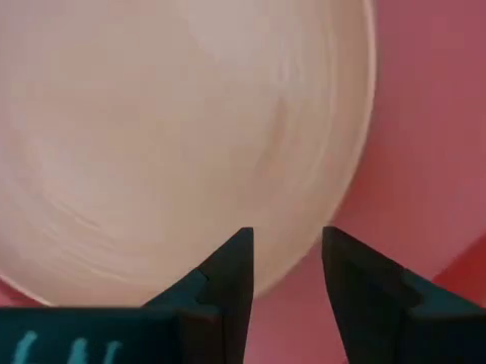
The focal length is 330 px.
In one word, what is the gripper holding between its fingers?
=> Nothing
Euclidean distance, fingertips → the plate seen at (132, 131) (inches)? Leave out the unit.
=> 4.2
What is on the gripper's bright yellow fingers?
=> The fingers are black, not yellow.
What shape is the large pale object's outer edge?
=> Curved, like a circle
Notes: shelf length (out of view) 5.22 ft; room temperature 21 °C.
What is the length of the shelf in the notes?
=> 5.22 ft
